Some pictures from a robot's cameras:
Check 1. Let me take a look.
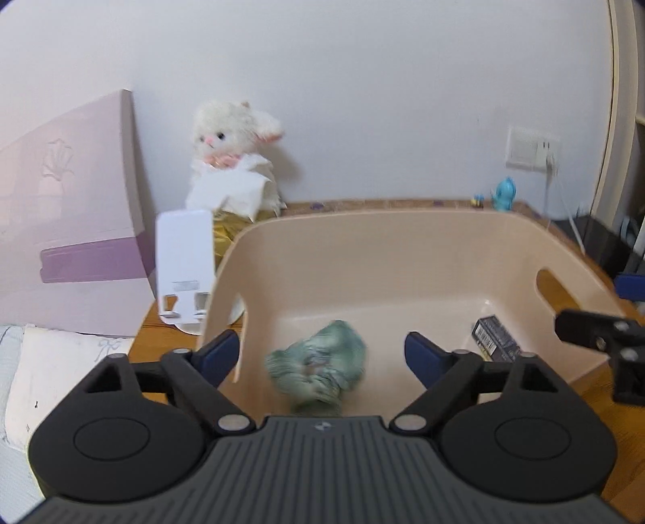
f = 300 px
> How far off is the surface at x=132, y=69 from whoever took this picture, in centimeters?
Close to 41.3 centimeters.
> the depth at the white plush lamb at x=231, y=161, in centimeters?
It's about 43.8 centimeters away.
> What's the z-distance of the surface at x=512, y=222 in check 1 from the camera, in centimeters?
I'd estimate 27.6 centimeters.
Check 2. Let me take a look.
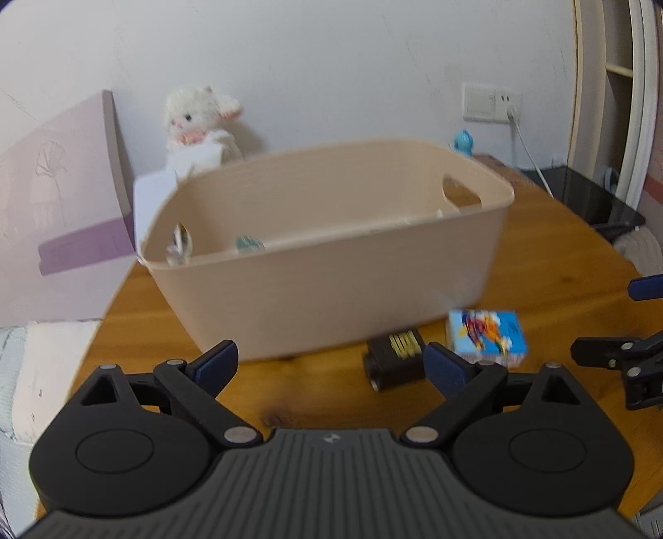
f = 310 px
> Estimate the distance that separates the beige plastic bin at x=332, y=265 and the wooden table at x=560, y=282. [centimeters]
approx 28.8 centimeters
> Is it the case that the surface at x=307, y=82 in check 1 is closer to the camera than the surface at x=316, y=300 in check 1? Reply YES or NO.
NO
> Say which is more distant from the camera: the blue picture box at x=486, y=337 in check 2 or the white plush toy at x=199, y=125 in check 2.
The white plush toy lies farther out.
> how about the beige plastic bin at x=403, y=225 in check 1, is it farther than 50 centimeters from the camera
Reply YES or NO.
NO
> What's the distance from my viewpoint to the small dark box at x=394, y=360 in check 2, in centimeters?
21.2 centimeters from the camera.
